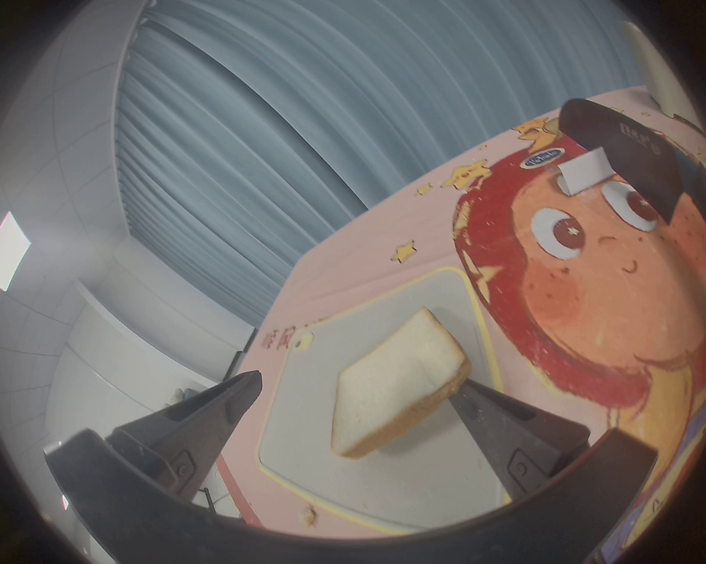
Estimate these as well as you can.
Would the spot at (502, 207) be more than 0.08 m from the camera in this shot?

yes

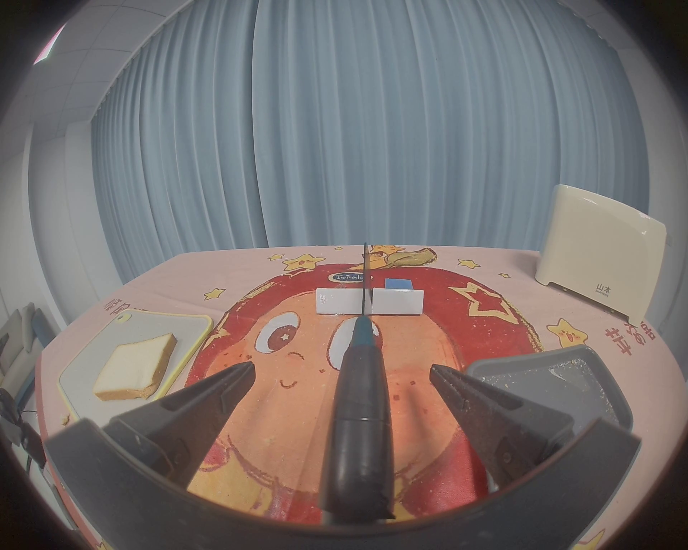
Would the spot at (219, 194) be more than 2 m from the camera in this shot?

no

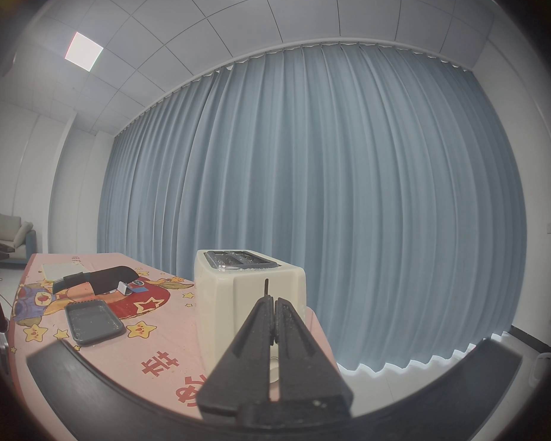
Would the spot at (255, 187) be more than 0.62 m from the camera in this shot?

yes

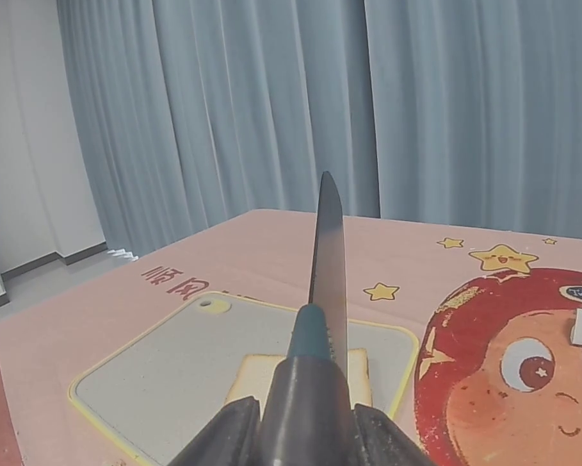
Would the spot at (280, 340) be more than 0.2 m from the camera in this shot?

yes

